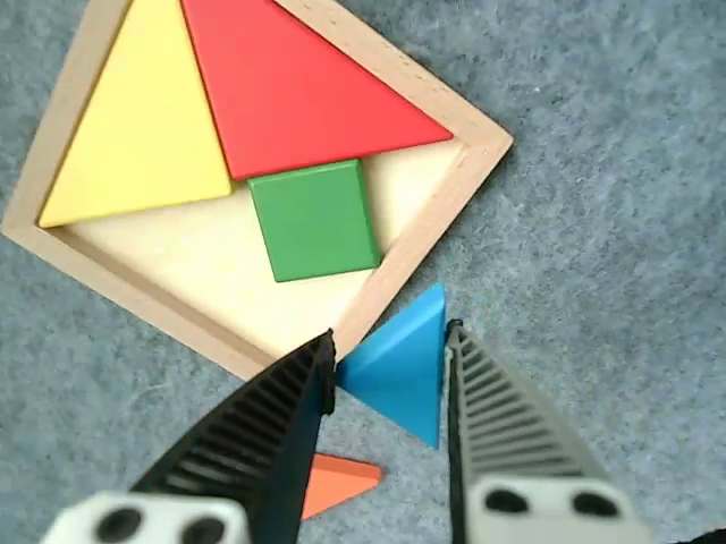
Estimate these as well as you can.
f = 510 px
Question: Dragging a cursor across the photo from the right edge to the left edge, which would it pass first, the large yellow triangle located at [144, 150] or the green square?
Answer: the green square

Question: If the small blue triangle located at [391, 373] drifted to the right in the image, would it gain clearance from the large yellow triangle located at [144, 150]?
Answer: yes

